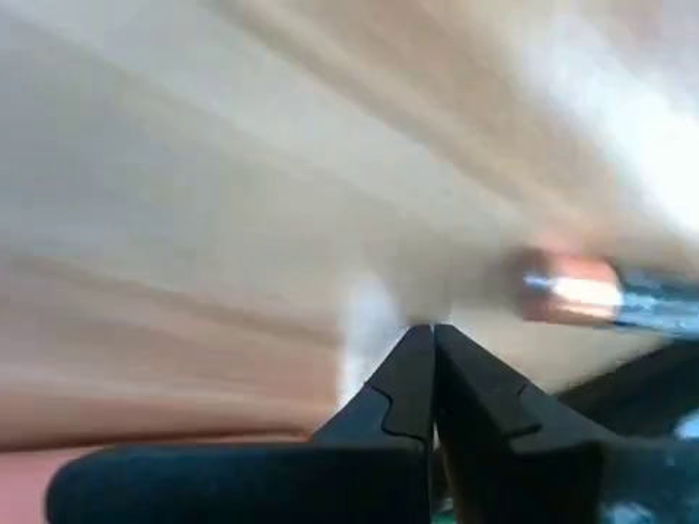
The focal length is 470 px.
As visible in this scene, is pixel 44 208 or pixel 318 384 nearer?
pixel 44 208

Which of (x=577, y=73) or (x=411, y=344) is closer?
(x=577, y=73)

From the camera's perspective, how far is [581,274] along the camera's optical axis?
0.315 ft

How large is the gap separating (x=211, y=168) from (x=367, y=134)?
2.2 centimetres

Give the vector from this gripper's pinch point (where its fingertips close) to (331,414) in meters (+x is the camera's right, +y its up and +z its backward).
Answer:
(-0.025, -0.028, -0.037)

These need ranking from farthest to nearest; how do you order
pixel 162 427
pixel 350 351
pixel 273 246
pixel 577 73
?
pixel 162 427 > pixel 350 351 > pixel 273 246 > pixel 577 73

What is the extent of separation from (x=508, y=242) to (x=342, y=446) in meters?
0.062

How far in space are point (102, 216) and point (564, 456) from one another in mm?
67

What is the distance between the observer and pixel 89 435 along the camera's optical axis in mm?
133

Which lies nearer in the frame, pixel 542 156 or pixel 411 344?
pixel 542 156

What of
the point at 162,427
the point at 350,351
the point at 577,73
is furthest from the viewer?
the point at 162,427

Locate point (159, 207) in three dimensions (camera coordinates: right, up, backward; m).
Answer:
(-0.027, 0.008, -0.070)

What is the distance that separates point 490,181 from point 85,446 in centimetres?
13.2

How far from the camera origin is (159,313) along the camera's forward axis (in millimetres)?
92

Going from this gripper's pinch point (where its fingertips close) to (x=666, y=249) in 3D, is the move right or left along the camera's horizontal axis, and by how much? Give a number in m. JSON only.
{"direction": "right", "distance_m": 0.048}

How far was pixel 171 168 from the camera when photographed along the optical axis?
65 mm

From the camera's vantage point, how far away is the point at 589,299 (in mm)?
99

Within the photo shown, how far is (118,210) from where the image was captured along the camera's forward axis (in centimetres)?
7.0

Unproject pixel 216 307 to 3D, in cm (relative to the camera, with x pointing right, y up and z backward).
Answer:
(-2.5, -0.9, -9.2)

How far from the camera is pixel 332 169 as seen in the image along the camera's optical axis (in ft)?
0.224

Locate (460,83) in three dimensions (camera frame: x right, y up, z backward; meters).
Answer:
(0.014, 0.023, -0.059)

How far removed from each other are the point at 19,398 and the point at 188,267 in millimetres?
63

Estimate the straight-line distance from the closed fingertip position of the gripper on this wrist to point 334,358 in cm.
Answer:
2.5

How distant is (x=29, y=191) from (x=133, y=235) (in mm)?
14

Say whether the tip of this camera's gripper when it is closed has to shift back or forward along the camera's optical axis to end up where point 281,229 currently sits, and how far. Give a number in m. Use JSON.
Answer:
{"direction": "back", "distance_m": 0.031}

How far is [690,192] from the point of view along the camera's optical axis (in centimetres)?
8.1

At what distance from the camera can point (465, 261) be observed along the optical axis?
9.0 centimetres
